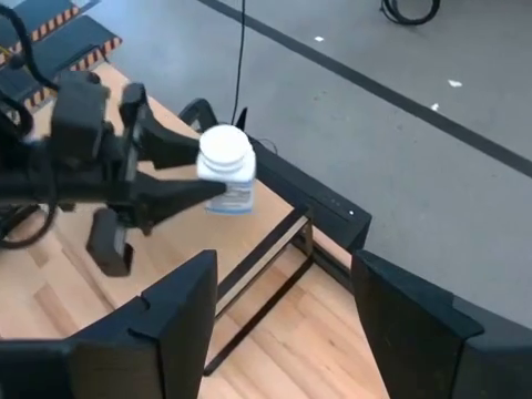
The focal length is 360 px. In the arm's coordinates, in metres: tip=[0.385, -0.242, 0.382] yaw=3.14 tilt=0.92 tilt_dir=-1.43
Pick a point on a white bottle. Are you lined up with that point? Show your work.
White bottle: pixel (226, 162)
Going straight down, the gripper lands at: (321, 379)
Offset right in the picture ≈ -0.056 m
Offset up in the picture ≈ 0.136 m
Picture right, in the arm's axes = (cos(yaw), sin(yaw)) = (cos(3.14), sin(3.14)) = (-1.000, 0.002)
Picture up, in the arm's axes = (-sin(yaw), cos(yaw)) = (-0.002, -1.000)
Move = offset right · picture right + offset up · picture up = -0.056 · (-1.000, 0.002) + 0.136 · (-0.002, -1.000) = (0.056, -0.136) m
Goal = tip + move = (0.385, -0.242) + (0.056, -0.136) = (0.441, -0.378) m
Distance to move = √(0.056² + (-0.136)²) = 0.147 m
Lined up (within 0.02 m)? 0.147 ≥ 0.02, so no
